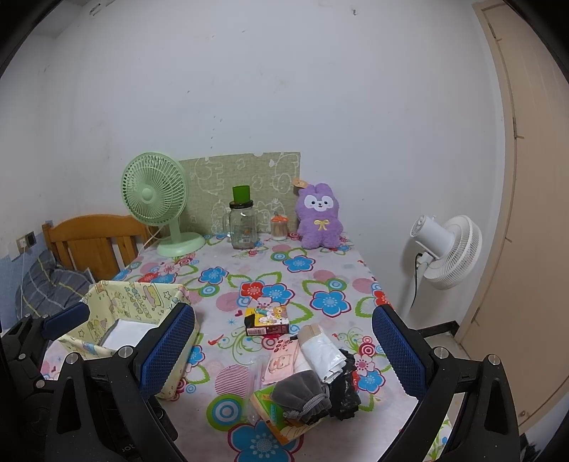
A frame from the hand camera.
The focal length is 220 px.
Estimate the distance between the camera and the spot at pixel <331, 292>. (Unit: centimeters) Roughly 44.5 centimeters from the viewpoint.
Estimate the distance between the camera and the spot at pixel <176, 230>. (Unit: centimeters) Roughly 65.8 centimeters from the viewpoint.
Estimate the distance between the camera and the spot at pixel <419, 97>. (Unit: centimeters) Roughly 57.8 centimeters from the viewpoint.
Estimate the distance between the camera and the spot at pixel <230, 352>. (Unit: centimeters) Roughly 30.4 centimeters from the viewpoint.
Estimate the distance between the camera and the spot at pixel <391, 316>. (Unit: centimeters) Roughly 9.5 centimeters from the viewpoint.
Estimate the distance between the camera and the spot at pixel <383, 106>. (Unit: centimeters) Roughly 60.7 centimeters from the viewpoint.
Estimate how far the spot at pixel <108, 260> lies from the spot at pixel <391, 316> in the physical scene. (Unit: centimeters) Roughly 112.9 centimeters in a straight line.
